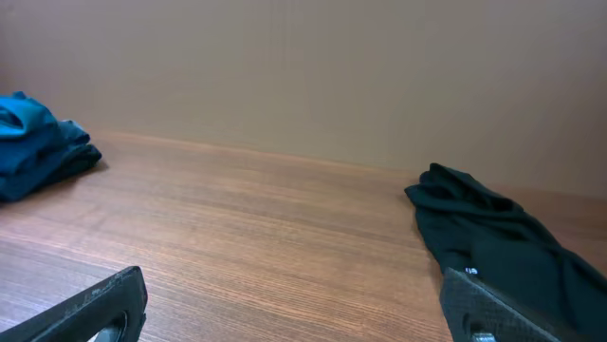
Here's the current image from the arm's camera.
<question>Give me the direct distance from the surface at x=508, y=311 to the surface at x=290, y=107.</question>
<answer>22.5 inches</answer>
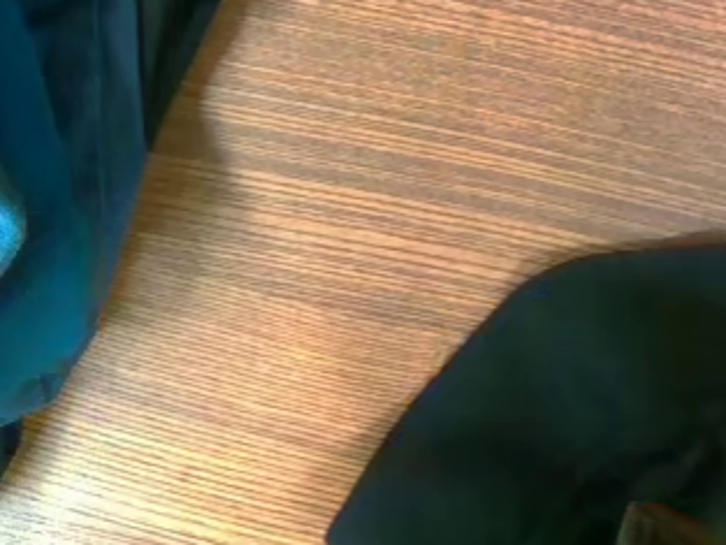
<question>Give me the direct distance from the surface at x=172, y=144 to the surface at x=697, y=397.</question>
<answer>7.8 inches</answer>
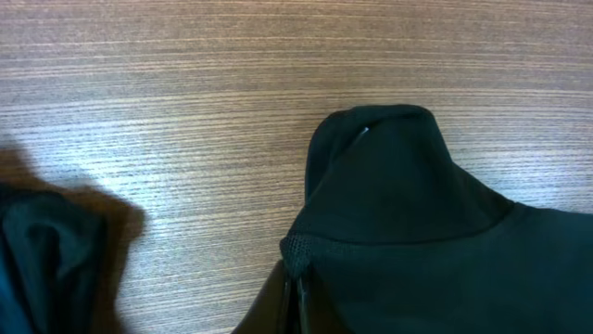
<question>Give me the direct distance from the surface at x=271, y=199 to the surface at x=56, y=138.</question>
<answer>5.0 inches</answer>
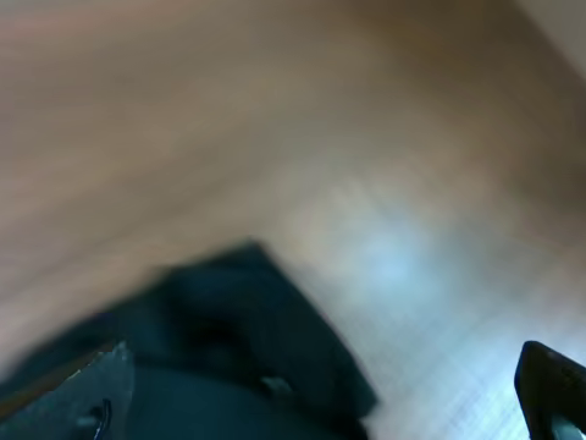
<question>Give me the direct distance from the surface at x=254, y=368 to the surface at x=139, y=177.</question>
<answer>6.9 inches</answer>
